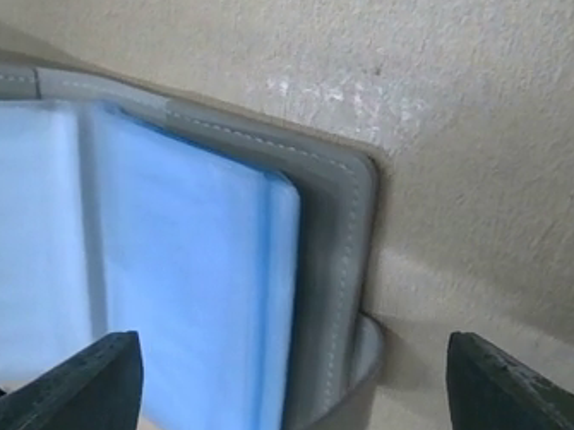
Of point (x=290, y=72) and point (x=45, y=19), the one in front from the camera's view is point (x=290, y=72).
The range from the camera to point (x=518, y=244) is 6.0 in.
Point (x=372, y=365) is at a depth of 7.1 in.
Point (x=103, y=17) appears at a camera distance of 7.6 in.
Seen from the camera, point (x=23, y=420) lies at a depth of 3.7 in.
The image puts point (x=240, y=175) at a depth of 6.7 in.
